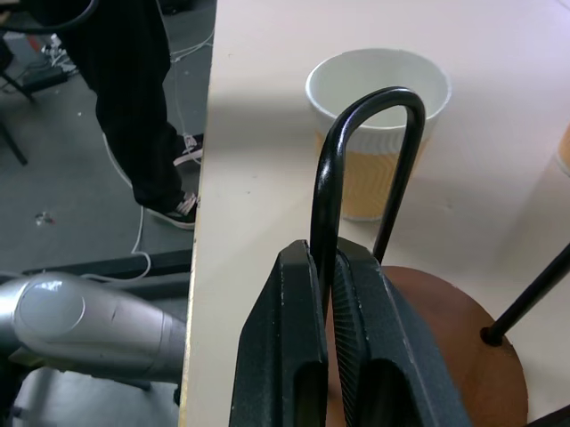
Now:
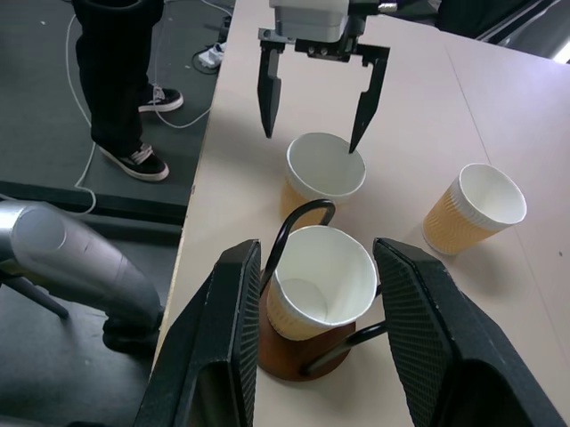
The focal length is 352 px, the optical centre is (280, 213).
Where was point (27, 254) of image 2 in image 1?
[38, 339]
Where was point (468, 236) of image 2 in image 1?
out of view
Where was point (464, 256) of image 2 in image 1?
out of view
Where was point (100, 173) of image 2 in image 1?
[153, 233]
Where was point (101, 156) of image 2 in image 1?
[151, 217]
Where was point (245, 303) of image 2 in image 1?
on the gripper
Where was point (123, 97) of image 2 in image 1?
[152, 151]
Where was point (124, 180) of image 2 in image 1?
[176, 234]
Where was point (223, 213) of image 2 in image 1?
[245, 221]
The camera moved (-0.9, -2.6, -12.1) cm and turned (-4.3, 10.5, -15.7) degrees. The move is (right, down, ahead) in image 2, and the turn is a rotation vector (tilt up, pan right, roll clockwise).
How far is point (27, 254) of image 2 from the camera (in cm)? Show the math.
In image 1: (38, 339)
Lens distortion: small
Corrected for the turn = (38, 339) rotated by (4.3, -10.5, 15.7) degrees = (-93, 239)
Disparity in x = -93 - 27 = -120 px
Pixels from centre = -93 - 280 = -373 px
Depth = (focal length * move right - pixels from centre * move ahead) / disparity = (352 * (-0.9) - (-373) * (-12.1)) / (-120) = (-316.8 - 4513.3) / (-120) = -4830.1 / (-120) = 40.3 cm
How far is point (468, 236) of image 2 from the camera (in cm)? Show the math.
In image 1: out of view, so can't triangulate
Depth by eye: about 36.1 cm
